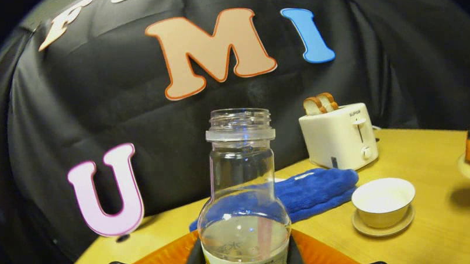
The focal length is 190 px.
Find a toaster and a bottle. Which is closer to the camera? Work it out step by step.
Toaster: at (337, 131), depth: about 36.6 cm
Bottle: at (244, 218), depth: about 9.7 cm
Depths: 9.7 < 36.6
Closer to the camera: bottle
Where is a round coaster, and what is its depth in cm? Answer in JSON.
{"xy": [371, 231], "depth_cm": 17.6}
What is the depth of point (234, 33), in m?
0.481
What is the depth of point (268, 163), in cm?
10.2
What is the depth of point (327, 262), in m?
0.080
